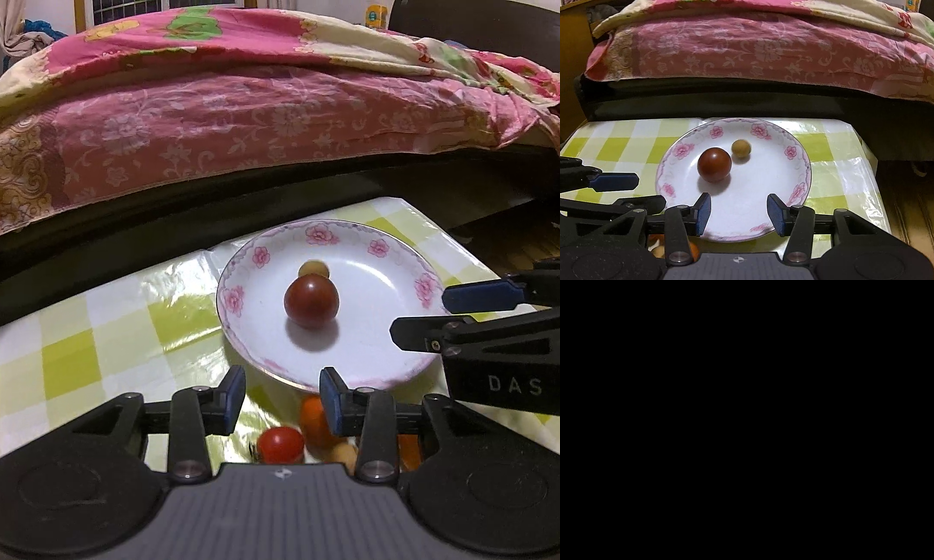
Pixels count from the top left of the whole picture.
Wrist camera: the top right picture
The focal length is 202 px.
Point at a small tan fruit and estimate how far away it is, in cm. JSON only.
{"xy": [741, 147], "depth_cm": 26.1}
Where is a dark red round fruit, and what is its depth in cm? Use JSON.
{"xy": [714, 165], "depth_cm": 22.2}
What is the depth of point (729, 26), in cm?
27.7
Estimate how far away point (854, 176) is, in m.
0.240
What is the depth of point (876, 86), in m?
0.276
